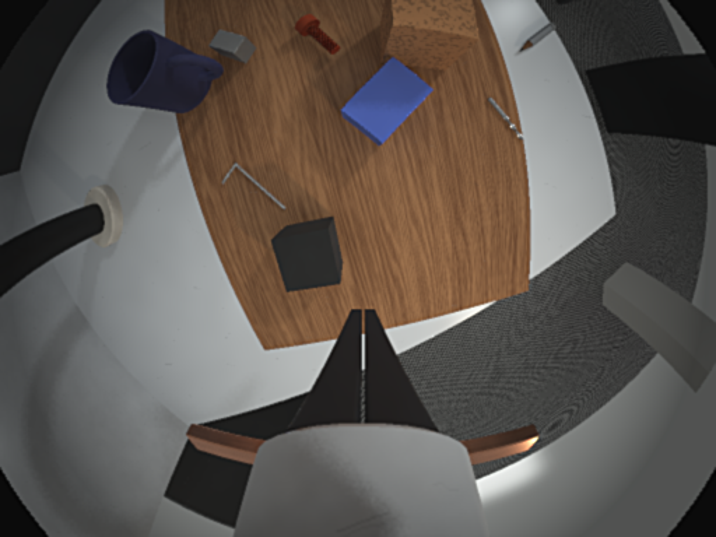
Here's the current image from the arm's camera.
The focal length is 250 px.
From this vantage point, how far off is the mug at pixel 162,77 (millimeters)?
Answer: 121 mm.
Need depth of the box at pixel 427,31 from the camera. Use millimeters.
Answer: 119 mm.
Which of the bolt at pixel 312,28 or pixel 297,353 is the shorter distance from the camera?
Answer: The bolt at pixel 312,28.
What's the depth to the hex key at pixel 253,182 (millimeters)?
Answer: 233 mm.
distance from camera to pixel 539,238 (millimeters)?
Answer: 260 mm.
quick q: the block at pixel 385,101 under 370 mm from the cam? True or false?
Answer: True.
